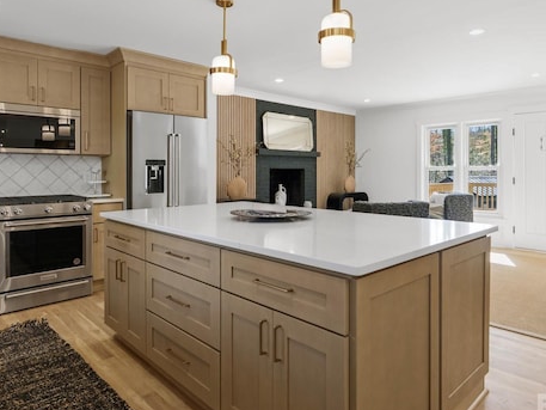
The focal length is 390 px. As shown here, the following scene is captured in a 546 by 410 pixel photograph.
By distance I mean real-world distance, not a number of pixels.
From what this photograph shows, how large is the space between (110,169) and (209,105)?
51.2 inches

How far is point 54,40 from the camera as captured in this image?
11.3 feet

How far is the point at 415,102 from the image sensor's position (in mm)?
6622

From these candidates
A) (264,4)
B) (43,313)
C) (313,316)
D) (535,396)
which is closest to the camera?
(313,316)

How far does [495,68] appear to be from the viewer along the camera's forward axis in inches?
172

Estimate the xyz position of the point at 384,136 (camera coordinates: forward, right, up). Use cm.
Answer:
(733, 214, 132)

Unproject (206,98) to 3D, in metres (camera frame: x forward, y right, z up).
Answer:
(4.43, -0.77, 1.24)

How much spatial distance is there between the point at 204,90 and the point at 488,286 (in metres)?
3.56

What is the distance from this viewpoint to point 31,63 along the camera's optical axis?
3.57 metres

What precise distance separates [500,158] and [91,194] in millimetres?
5851

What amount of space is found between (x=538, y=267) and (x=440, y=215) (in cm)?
128

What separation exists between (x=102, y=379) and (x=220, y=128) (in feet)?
12.5

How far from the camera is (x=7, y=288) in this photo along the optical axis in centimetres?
329

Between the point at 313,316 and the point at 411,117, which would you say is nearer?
the point at 313,316

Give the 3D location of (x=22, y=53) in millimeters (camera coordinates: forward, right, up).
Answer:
(3502, -2305, 1400)

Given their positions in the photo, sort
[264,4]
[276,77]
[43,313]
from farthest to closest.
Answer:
[276,77]
[43,313]
[264,4]

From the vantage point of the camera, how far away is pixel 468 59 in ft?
13.2

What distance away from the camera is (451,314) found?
1650mm

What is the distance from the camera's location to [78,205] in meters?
3.58

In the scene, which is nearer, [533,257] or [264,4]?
[264,4]

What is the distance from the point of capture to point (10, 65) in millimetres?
3459

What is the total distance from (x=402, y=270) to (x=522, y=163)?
5.56m
